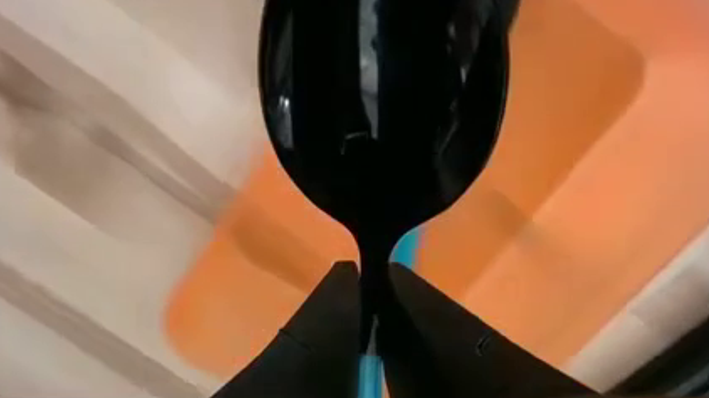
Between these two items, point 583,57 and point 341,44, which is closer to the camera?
point 341,44

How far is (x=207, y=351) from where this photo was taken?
0.270 meters

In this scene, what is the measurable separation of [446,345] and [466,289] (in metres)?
0.190

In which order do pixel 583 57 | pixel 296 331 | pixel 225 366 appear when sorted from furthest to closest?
pixel 225 366 > pixel 583 57 > pixel 296 331

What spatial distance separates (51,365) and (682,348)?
1.022 ft

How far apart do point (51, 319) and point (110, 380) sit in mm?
44

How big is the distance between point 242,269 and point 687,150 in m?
0.199

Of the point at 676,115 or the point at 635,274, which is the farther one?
the point at 635,274

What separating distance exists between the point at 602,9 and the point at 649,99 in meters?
0.043

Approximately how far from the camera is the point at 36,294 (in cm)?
25.6

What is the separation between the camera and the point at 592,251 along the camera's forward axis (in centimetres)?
25.0

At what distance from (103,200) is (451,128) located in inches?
7.65

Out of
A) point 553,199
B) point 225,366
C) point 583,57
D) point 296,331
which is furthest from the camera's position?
point 225,366

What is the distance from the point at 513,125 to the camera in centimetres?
22.8

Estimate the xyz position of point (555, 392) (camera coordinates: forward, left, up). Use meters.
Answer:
(0.062, -0.022, -0.021)

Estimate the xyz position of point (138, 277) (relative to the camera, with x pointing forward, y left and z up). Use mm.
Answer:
(254, 102, -37)

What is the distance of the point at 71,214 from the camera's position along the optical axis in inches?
9.49

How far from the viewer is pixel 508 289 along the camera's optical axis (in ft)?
0.844

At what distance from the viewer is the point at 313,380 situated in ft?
0.204

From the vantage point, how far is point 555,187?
23.9 cm

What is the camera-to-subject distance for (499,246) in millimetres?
249

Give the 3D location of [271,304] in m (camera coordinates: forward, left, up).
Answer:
(0.260, 0.040, -0.050)

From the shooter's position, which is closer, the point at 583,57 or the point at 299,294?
the point at 583,57
